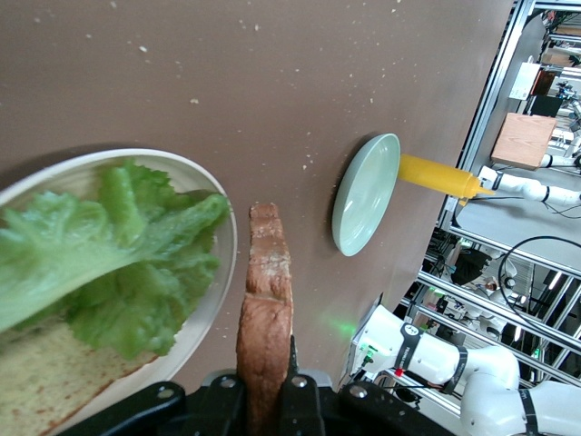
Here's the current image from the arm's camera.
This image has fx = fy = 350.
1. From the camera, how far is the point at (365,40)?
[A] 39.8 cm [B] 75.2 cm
A
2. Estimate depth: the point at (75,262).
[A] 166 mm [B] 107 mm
A
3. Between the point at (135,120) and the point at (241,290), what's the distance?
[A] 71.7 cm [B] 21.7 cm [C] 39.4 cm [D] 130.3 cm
B
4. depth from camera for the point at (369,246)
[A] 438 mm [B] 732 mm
B
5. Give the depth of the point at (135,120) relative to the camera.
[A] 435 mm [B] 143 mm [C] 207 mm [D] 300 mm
C
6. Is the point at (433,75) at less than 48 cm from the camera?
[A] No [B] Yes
A
